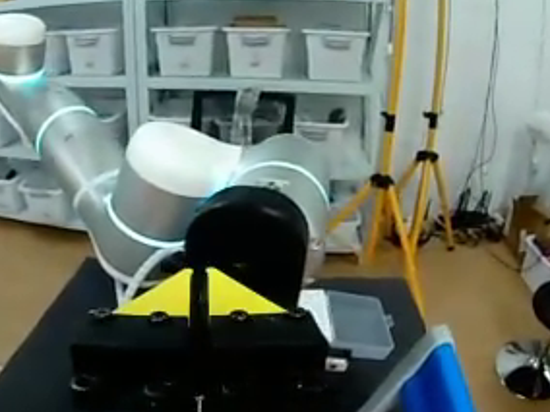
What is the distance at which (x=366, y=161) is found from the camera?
6.781ft

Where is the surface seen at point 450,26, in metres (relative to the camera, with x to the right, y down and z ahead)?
(1.070, -0.979, 2.074)

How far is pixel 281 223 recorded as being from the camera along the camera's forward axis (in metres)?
0.212

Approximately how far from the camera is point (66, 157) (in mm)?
442

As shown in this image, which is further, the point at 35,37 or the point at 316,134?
the point at 316,134

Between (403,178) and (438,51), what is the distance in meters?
0.654

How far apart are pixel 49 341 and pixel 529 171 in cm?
278.3

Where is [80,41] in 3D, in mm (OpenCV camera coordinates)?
(-914, -764, 1659)

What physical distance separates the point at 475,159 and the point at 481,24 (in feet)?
2.750

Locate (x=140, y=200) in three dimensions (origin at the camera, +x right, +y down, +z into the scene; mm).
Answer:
(-123, -4, 363)

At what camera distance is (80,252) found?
80.91 inches

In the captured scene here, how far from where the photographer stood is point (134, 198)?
365 mm

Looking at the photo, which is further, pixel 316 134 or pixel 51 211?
pixel 51 211

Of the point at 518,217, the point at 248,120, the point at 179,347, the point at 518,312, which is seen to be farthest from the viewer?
the point at 518,217

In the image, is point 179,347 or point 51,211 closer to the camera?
point 179,347

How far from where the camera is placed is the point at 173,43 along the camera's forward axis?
1.668 metres

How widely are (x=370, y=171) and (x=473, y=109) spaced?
91.3cm

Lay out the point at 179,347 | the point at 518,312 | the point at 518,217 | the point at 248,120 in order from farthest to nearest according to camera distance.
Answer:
the point at 518,217, the point at 518,312, the point at 248,120, the point at 179,347

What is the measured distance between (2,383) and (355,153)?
190.1cm

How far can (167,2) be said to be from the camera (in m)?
1.992

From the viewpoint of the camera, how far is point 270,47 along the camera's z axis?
5.519ft

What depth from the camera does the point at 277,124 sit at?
1766 millimetres

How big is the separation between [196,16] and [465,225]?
2111 mm
